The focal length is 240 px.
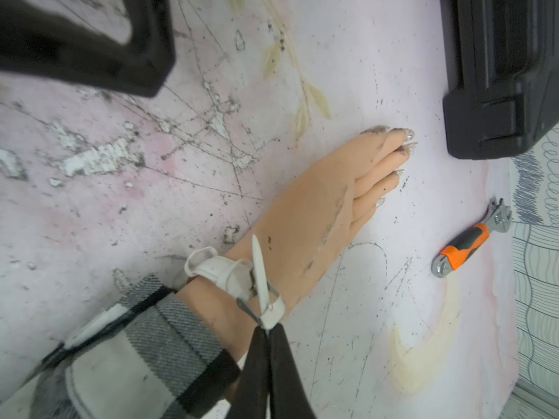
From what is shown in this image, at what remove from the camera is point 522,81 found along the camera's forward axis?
0.711 feet

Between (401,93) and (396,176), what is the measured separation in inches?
3.18

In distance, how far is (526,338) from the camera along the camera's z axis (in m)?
0.524

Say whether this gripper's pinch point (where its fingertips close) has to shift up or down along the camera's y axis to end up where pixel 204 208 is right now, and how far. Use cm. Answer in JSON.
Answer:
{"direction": "up", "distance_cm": 4.9}

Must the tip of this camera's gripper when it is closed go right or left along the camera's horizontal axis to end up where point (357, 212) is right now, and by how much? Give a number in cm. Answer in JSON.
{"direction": "right", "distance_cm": 6.4}

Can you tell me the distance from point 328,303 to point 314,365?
5.1cm

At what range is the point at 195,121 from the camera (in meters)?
0.132

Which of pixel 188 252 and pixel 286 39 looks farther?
pixel 286 39

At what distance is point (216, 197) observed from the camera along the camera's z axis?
144 millimetres

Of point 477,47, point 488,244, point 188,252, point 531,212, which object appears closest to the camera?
point 188,252

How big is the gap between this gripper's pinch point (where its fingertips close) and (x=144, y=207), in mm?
89

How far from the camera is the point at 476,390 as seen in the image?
1.343 feet

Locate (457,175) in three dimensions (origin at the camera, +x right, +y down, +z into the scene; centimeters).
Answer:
(21.7, -3.9, 30.2)

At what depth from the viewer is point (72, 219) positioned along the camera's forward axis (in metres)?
0.107

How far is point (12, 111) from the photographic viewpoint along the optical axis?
0.092 metres

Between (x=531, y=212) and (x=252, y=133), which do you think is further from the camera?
(x=531, y=212)

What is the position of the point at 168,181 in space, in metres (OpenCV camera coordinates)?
(-0.063, -0.015, 0.128)

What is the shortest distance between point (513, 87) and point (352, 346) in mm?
261

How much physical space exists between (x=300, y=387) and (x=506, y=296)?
1.790 feet

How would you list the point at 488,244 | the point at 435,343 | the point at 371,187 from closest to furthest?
the point at 371,187 → the point at 435,343 → the point at 488,244

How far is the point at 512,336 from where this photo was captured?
47.6 cm

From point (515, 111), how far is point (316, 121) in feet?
0.629

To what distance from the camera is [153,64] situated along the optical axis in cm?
6.1

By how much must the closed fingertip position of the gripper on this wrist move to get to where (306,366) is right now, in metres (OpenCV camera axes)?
(0.027, 0.073, 0.104)

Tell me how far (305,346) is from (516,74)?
0.287m

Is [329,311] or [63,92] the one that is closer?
[63,92]

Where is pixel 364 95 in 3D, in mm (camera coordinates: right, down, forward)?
(71, -91, 203)
